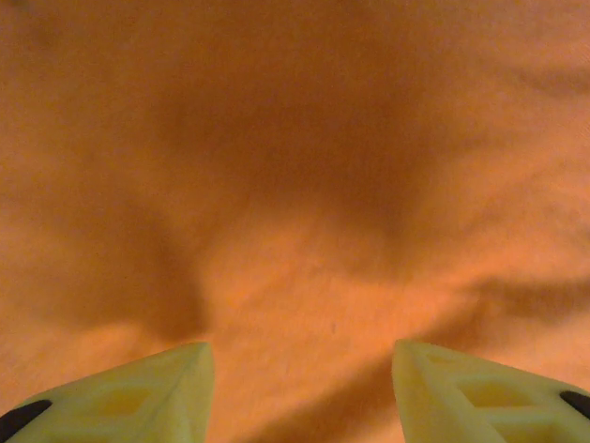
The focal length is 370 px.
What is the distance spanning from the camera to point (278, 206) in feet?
0.319

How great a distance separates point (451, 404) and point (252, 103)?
0.075m

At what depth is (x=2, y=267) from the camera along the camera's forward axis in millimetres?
92

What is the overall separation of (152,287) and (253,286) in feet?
0.090

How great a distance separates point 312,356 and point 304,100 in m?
0.075

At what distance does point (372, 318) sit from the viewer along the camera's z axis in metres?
0.113

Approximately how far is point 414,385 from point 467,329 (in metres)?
0.051

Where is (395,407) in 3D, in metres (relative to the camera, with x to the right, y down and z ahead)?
(0.034, 0.064, 0.123)

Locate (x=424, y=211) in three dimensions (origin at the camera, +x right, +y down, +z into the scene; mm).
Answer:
(37, -3, 104)

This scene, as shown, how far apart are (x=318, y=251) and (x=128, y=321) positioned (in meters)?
0.056

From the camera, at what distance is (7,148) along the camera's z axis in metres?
0.084

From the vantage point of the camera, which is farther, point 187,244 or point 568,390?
point 187,244

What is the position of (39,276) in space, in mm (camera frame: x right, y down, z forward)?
(-66, 14, 94)

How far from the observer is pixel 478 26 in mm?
91

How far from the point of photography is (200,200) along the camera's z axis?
9.4 cm

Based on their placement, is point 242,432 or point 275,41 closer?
point 275,41

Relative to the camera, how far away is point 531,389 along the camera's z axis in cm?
6.4

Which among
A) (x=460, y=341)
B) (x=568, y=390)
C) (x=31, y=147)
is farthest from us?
(x=460, y=341)

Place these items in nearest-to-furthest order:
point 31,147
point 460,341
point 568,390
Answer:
point 568,390 → point 31,147 → point 460,341

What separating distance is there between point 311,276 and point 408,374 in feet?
0.120

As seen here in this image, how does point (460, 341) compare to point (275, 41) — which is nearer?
point (275, 41)

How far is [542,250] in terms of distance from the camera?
11.5cm

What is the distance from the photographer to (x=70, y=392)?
0.218 feet
